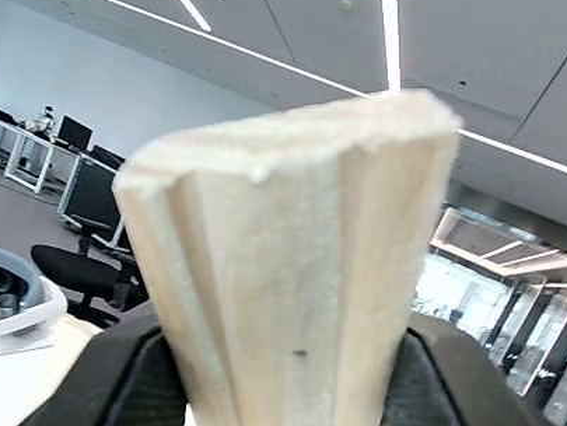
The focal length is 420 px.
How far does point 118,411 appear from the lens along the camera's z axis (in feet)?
0.186

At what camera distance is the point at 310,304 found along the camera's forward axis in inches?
2.58

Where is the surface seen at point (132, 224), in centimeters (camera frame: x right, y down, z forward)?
(-2.4, 0.2, 6.7)

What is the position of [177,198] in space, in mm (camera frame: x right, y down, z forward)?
(-15, -2, 61)

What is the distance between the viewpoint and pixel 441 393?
58 millimetres

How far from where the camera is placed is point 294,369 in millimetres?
70

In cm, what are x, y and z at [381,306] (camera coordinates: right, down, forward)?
(1.6, 1.5, 6.9)

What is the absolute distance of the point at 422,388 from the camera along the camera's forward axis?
0.065m

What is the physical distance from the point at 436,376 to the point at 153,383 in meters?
0.046

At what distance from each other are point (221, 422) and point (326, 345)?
0.096 feet

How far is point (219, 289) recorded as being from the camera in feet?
0.213

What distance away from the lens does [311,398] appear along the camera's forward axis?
0.238ft

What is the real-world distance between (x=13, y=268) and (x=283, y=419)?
73.7 centimetres

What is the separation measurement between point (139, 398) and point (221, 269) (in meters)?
0.024

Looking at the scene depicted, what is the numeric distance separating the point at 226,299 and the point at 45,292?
28.43 inches

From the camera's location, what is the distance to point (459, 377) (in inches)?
2.36

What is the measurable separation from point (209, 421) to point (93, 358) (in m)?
0.029

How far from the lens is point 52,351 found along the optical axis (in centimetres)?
63.8
